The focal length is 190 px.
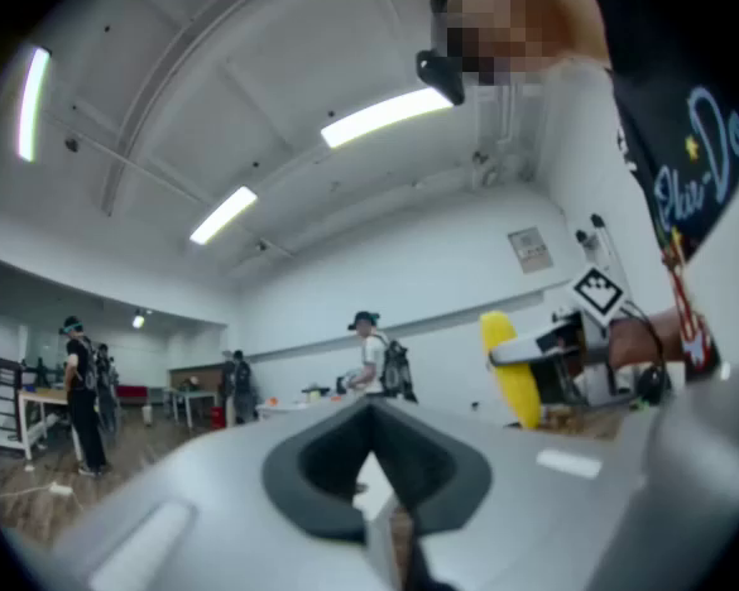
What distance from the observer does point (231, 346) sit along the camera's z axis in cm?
312.7

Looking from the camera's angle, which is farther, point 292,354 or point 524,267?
point 292,354

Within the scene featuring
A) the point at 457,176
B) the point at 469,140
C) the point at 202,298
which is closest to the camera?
the point at 469,140

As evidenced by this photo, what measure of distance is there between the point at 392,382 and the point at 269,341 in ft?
8.155

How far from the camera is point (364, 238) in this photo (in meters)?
2.771

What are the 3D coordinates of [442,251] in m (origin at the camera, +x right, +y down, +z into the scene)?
(0.921, -0.555, 2.299)

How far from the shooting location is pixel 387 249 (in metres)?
2.591

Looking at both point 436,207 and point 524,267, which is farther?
point 436,207

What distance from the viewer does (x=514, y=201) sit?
2.107 metres

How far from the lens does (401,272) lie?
95.78 inches

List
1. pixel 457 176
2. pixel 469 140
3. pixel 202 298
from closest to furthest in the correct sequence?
pixel 469 140 < pixel 457 176 < pixel 202 298

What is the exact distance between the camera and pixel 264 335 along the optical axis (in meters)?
3.049

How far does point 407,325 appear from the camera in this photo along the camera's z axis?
2292mm

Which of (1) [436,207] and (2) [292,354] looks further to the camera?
(2) [292,354]

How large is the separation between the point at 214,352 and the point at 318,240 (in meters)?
3.513

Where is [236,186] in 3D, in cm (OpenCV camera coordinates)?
(-174.6, -147.4, 204.7)

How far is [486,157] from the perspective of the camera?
165.0 centimetres

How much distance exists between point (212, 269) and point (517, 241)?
5.081 m

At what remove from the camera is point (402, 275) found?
7.925 feet

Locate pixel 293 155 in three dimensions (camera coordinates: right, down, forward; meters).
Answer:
(-0.875, -1.645, 1.879)

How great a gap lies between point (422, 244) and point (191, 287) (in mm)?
3916

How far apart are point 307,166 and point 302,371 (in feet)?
9.160

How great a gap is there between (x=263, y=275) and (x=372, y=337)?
2.912m
